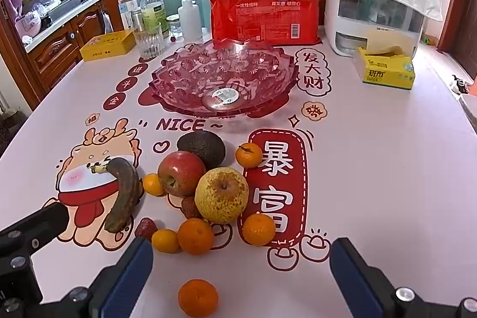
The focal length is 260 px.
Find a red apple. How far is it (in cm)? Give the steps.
Location: (181, 169)
Edge pixels: (169, 193), (190, 152)
Span in pixels = √((190 − 169)² + (193 − 152)²) = 46 px
Real span ≈ 6.2 cm
Depth = focal length × real span ÷ span in pixels = 260 × 6.2 ÷ 46 = 35.0 cm
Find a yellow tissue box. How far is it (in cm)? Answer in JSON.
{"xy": [393, 71], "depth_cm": 48.0}
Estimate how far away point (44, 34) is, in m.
1.076
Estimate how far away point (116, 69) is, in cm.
62.9
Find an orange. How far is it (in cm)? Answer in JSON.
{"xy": [198, 298], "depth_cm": 25.0}
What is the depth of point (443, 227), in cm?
30.5
